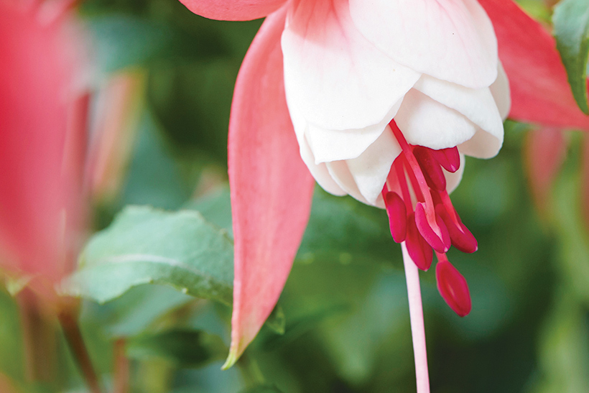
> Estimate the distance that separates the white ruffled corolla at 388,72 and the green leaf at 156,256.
~38 mm
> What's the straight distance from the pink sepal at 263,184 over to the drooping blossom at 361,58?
~19 mm
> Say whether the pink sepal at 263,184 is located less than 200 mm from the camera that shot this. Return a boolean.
True
